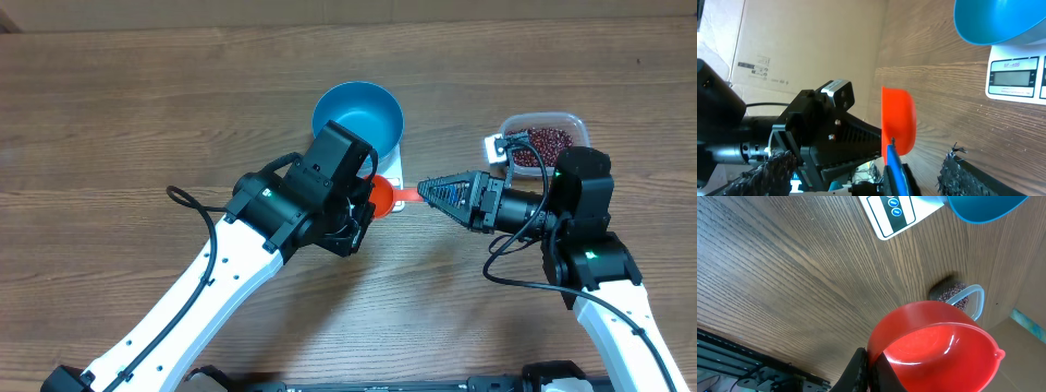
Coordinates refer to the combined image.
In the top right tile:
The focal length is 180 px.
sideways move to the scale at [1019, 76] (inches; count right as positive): 8.5
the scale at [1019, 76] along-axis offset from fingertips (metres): 0.175
